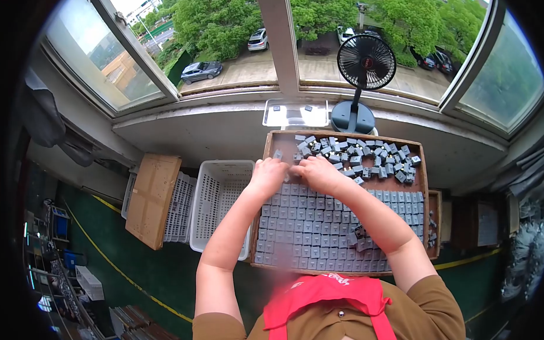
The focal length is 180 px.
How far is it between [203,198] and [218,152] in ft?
1.11

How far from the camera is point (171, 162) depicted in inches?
43.02

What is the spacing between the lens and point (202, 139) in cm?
116.8

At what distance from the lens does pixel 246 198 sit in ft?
1.26

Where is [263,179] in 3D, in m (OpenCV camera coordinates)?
(-0.019, 0.022, 0.415)

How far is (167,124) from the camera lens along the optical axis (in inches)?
44.58

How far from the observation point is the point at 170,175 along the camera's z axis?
1.06 m

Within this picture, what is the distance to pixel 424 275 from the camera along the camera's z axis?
0.18m

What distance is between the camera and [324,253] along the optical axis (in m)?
0.40

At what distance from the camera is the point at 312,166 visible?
41.2 cm

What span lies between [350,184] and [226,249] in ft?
0.94

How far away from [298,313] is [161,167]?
1230mm

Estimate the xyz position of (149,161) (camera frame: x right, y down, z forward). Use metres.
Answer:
(-0.924, -0.065, 1.141)

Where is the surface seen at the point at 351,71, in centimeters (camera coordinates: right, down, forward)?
(21.3, -27.2, 41.1)

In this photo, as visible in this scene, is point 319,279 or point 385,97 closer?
point 319,279

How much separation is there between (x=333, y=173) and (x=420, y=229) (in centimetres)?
32.0

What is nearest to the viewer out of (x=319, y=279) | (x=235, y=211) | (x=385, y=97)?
(x=319, y=279)

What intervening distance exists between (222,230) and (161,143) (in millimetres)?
1264

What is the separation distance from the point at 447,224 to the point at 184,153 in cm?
245.5

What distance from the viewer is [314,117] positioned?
0.66m

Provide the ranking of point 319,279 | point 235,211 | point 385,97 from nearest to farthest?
point 319,279 < point 235,211 < point 385,97

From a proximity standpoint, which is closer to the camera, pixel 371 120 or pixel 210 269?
pixel 210 269
